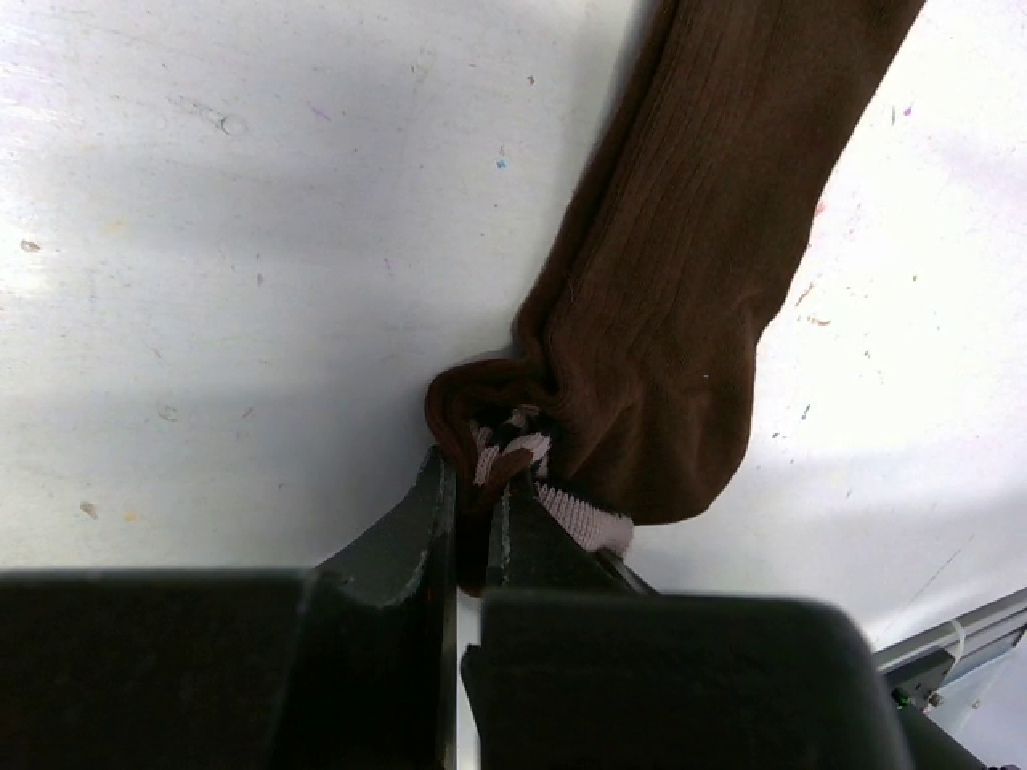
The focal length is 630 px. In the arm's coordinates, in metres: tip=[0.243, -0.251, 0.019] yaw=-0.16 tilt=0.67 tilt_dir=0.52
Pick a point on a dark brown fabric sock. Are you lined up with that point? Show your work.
Dark brown fabric sock: at (682, 239)
Spot straight below the gripper: (463, 441)
Error right in the image ≈ 0.059 m
Error up in the image ≈ 0.045 m
Image right, in the arm's axes = (cos(yaw), sin(yaw)) = (cos(-0.16), sin(-0.16)) = (0.987, -0.159)
Image up, in the arm's axes = (-sin(yaw), cos(yaw)) = (0.159, 0.987)
Move = error right × image right + error up × image up = 0.059 × (0.987, -0.159) + 0.045 × (0.159, 0.987) = (0.065, 0.035) m
New position = tip + move = (0.243, -0.251) + (0.065, 0.035) = (0.308, -0.216) m
Distance to move = √(0.065² + 0.035²) = 0.074 m
Lined up (within 0.02 m)? 0.074 ≥ 0.02, so no
